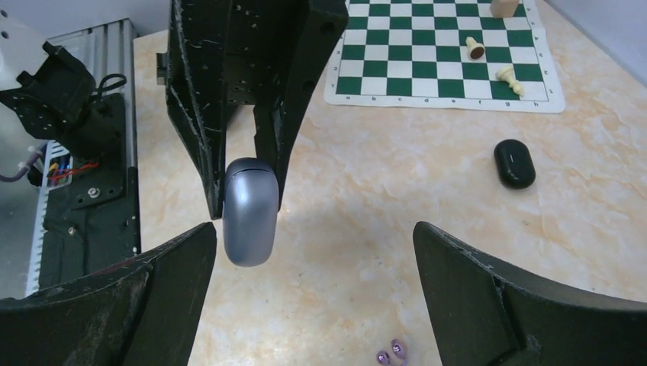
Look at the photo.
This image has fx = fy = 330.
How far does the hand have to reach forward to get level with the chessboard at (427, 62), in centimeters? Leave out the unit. 39.1
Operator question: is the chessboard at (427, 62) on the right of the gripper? Yes.
